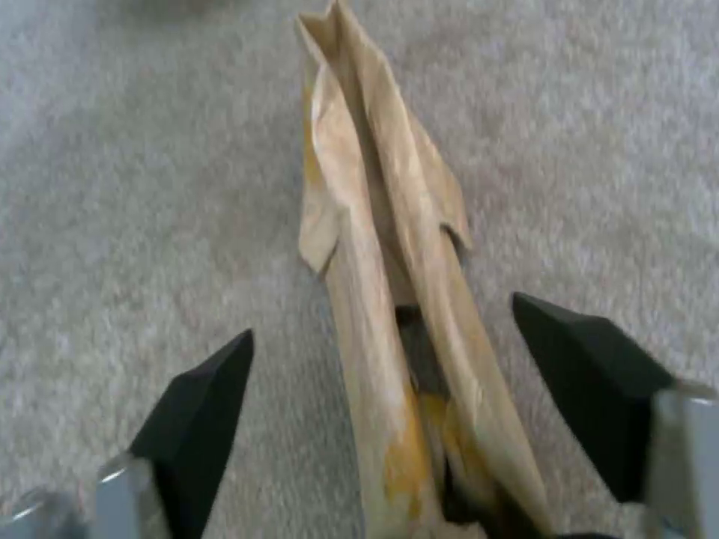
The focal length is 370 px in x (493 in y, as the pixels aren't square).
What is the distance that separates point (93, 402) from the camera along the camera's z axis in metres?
0.159

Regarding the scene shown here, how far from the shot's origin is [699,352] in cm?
15.3

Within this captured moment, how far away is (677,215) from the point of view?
0.178 m

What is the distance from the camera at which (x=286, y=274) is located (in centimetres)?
17.6

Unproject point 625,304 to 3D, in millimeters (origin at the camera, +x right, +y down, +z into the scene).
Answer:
(118, 13, 163)

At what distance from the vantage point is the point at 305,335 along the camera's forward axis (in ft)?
0.540

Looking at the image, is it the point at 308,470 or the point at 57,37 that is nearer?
the point at 308,470

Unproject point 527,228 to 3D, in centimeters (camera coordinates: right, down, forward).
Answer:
(8.2, -1.3, 17.9)

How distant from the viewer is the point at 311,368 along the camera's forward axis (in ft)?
0.521

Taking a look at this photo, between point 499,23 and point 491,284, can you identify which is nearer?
point 491,284

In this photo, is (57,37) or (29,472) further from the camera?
(57,37)

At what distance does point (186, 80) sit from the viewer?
0.227m

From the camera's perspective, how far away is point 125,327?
0.171 metres

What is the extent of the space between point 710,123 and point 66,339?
13.31 inches

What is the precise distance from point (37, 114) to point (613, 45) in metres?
0.358

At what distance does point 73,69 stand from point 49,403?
0.172 m

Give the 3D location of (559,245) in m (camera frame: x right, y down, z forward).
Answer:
(0.096, -0.007, 0.175)

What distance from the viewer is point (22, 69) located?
0.246 meters

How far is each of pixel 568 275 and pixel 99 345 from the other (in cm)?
21.8

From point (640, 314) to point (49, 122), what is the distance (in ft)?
1.090

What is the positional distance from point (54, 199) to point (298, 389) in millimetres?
165
